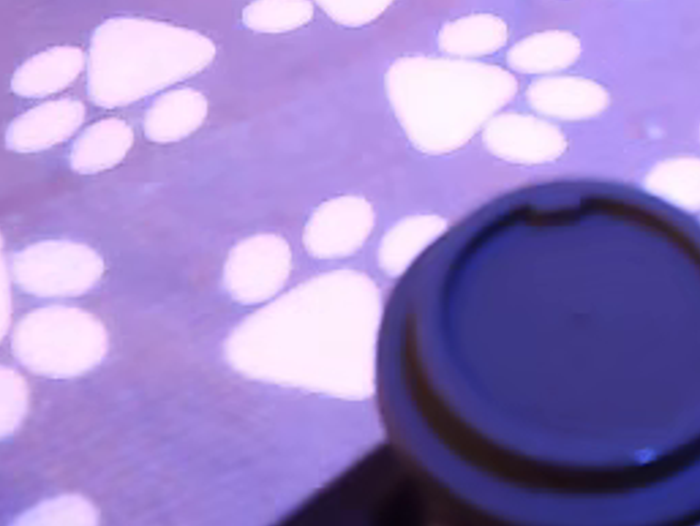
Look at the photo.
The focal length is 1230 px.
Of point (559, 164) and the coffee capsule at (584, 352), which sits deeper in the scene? point (559, 164)
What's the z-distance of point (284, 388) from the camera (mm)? 152 millimeters
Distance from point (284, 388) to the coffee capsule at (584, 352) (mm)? 58 millimeters
